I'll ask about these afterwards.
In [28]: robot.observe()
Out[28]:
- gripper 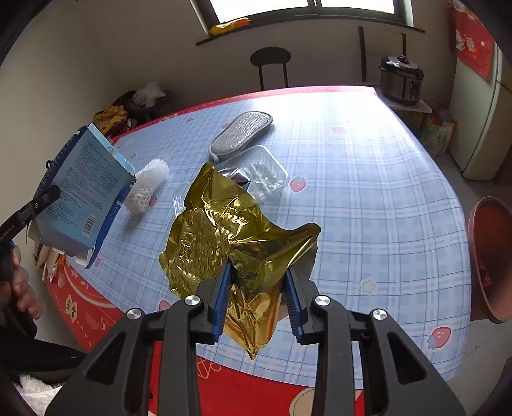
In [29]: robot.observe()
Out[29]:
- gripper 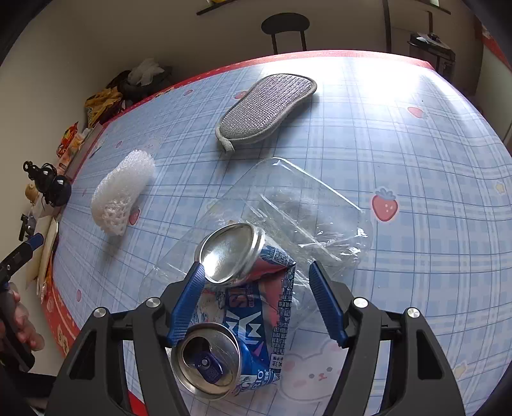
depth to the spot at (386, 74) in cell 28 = 70.0 centimetres
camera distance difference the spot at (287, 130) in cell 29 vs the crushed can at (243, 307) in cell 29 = 9.4 centimetres
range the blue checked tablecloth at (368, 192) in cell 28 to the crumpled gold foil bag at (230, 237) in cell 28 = 22.4 centimetres
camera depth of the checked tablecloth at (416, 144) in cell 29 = 14.8 centimetres
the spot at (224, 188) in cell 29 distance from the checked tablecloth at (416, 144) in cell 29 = 21.7 centimetres
